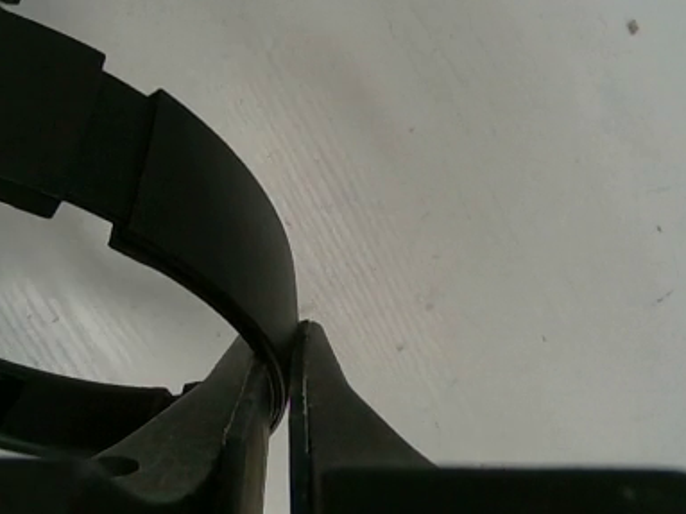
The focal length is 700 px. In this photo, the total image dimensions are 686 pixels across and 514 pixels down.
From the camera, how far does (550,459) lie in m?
0.341

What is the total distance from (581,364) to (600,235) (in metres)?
0.062

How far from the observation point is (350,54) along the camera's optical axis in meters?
0.305

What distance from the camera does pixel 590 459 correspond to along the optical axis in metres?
0.344

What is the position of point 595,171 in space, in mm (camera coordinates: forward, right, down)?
(330, 117, -40)

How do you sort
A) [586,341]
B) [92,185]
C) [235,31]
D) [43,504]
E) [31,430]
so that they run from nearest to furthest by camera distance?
1. [43,504]
2. [92,185]
3. [31,430]
4. [235,31]
5. [586,341]

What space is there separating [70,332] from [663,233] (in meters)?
0.276

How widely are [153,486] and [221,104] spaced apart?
24.9 cm

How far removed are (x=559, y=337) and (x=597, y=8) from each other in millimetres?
152

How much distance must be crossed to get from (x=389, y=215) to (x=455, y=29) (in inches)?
3.43

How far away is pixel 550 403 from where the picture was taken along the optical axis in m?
0.338

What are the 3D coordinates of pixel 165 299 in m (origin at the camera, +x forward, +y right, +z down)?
(0.302, -0.077, 0.019)

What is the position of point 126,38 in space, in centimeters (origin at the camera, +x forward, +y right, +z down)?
(28.8, -9.0, -9.1)

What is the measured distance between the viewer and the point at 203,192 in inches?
4.18

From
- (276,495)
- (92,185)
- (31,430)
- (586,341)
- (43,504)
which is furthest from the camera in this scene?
(586,341)

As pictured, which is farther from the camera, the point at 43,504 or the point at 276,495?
the point at 276,495

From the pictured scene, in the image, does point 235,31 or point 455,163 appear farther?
point 455,163

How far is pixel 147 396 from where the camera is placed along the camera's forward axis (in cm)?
21.0

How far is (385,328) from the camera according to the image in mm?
320

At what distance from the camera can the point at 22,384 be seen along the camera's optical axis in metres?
0.203

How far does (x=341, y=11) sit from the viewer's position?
30.3 centimetres

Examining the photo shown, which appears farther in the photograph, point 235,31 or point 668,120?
point 668,120

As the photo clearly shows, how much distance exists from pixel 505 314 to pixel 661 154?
105mm
